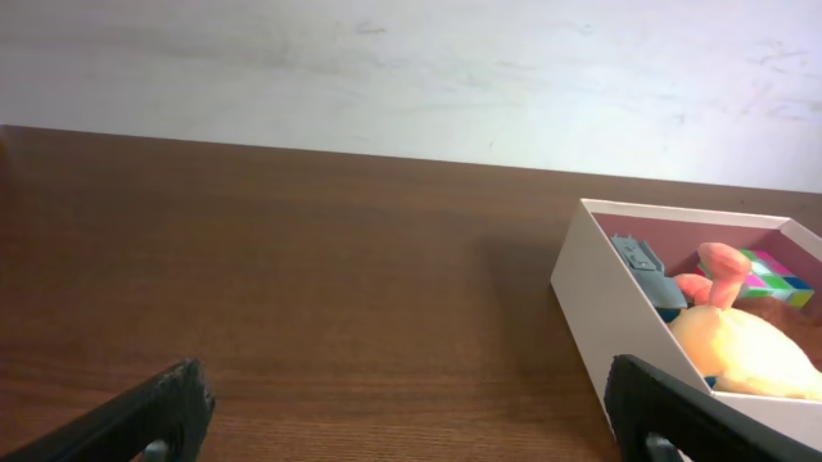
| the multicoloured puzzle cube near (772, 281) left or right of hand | Right. |
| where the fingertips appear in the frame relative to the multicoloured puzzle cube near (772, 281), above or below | Below. |
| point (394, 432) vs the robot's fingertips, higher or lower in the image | Lower. |
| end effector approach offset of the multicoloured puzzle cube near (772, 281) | 21.7 cm. |
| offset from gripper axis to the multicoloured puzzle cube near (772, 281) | Right by 29.7 cm, then down by 11.4 cm. |
